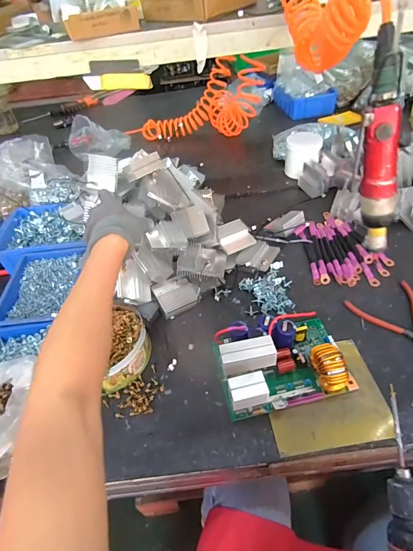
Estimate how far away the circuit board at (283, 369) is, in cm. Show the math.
Edge pixels: (222, 384), (342, 354)
Physical size ≈ 19.3 cm
Size in pixels = √((342 − 222)² + (384 − 354)²) = 124 px
Focal length ≈ 330 px
Distance from the camera = focal length × physical size / size in pixels = 330 × 19.3 / 124 = 51.4 cm
